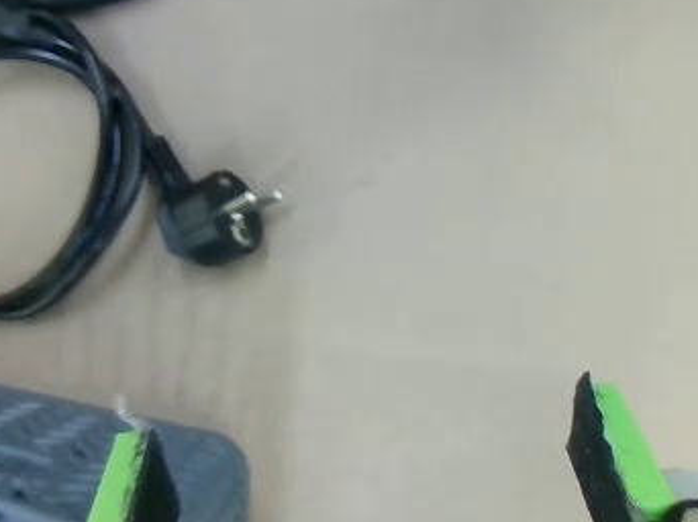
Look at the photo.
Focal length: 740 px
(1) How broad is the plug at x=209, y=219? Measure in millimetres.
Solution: Around 45 mm.
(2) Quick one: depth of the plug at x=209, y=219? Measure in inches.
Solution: Around 11.6 in.
